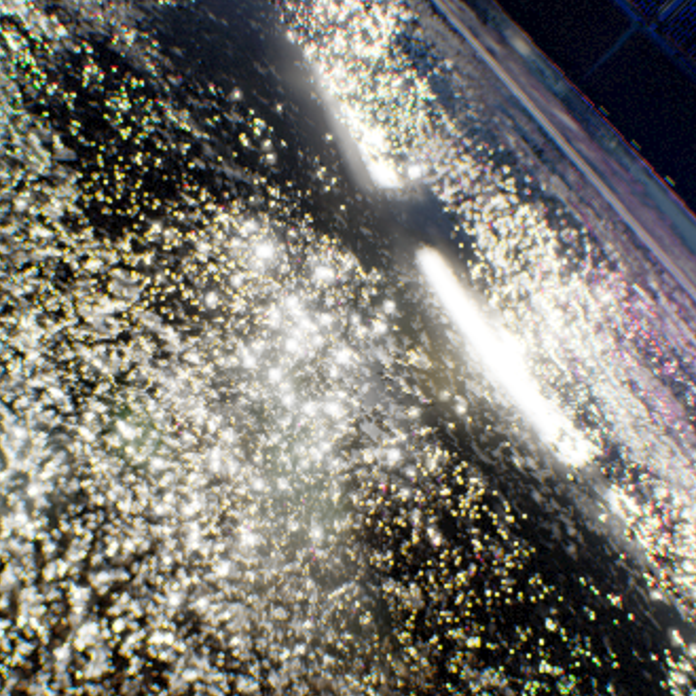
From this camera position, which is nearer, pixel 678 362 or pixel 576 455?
pixel 576 455

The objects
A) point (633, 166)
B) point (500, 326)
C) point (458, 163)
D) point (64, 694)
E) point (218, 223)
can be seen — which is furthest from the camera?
point (633, 166)

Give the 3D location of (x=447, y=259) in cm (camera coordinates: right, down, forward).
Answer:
(29, -26, 212)

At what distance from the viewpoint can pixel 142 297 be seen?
1.03m

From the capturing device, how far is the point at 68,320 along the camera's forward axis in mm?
898

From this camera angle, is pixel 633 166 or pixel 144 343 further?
pixel 633 166

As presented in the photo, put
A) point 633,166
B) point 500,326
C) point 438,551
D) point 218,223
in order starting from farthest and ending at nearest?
point 633,166, point 500,326, point 218,223, point 438,551

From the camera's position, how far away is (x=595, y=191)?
18.1 ft

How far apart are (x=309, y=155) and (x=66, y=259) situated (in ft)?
3.50

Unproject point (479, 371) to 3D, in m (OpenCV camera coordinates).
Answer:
(0.32, 0.06, 1.72)

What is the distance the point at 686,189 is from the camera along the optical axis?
474 inches

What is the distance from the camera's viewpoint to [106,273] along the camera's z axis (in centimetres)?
101

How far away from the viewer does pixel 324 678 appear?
2.59 feet

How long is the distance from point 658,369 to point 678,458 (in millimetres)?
756

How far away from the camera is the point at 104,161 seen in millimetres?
1213

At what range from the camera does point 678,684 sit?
1349mm

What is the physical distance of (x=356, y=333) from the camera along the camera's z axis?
55.9 inches

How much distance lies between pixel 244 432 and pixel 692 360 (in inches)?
129

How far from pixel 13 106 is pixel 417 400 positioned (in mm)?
916

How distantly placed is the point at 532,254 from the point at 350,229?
132cm

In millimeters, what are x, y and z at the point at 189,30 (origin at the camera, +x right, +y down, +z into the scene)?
(-449, -877, 1933)

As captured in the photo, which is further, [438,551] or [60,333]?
[438,551]

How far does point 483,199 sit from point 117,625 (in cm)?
255
